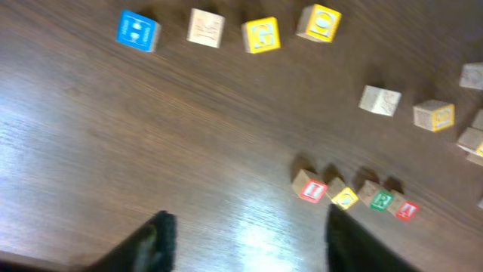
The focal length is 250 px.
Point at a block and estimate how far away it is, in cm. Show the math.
Position in the image: (138, 30)
Opposite edges: (132, 47), (143, 17)
Apparent size = √((143 − 132)² + (47 − 17)²) = 32 px
Actual size ≈ 3.0 cm
Distance = focal length × actual size ÷ apparent size = 250 × 3.0 ÷ 32 = 23.4 cm
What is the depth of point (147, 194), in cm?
32.6
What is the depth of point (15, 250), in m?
0.324
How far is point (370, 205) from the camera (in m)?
0.355
